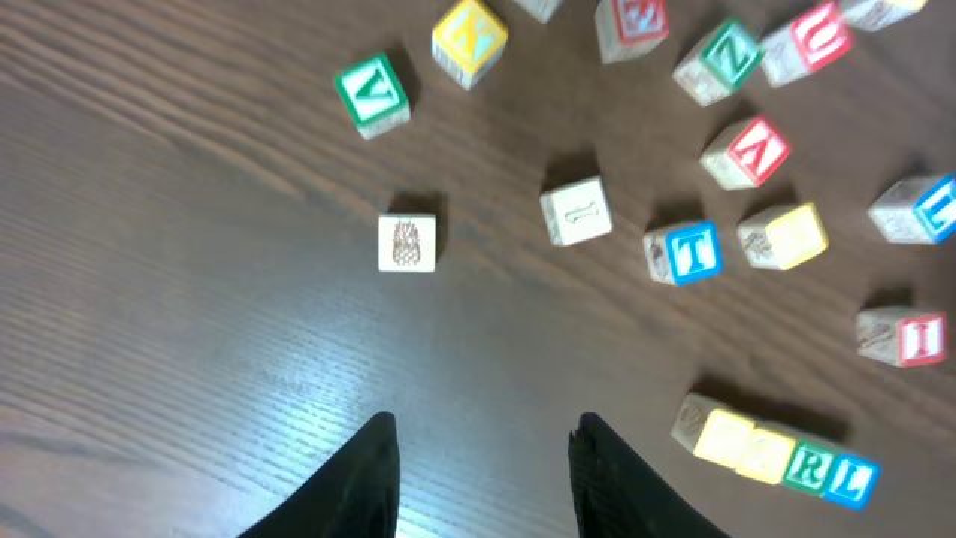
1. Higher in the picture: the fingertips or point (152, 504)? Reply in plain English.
In the picture, the fingertips appear higher than point (152, 504).
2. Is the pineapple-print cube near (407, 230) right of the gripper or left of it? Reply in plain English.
Confirmed: left.
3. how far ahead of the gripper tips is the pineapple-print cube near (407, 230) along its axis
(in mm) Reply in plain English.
Around 171 millimetres forward.
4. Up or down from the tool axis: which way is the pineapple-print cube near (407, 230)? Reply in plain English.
Move down.
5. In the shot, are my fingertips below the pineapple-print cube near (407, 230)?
Yes.
